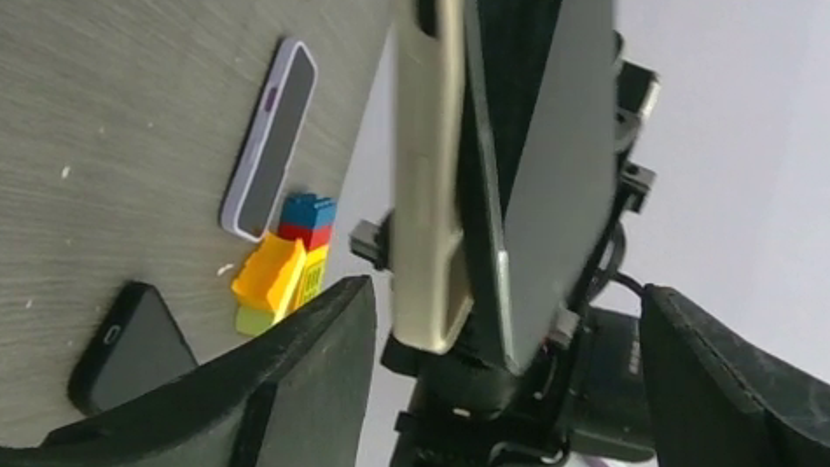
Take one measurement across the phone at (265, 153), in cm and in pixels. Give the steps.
True size ≈ 15.4 cm
Edges: (239, 237), (301, 42)
Size in pixels = √((301 - 239)² + (237 - 42)²) = 205 px
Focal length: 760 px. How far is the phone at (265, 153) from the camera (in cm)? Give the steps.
Depth = focal length · true size / size in pixels = 760 · 15.4 / 205 = 57.1 cm
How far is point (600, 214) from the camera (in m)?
0.209
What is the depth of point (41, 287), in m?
0.350
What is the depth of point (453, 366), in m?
0.311
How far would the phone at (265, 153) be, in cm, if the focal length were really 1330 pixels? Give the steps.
Depth = focal length · true size / size in pixels = 1330 · 15.4 / 205 = 99.9 cm
